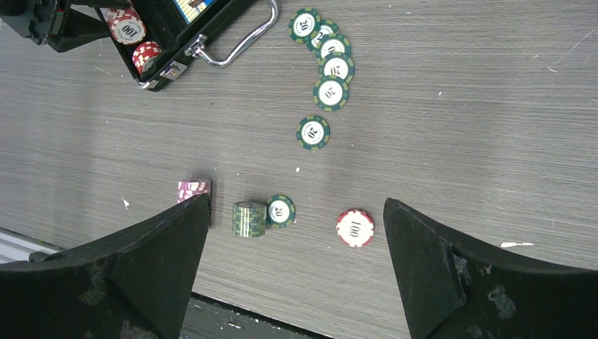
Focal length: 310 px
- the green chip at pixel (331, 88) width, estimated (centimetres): 4
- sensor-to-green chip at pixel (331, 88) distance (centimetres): 34
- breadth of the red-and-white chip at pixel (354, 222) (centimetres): 4
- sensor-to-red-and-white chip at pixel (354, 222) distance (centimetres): 33
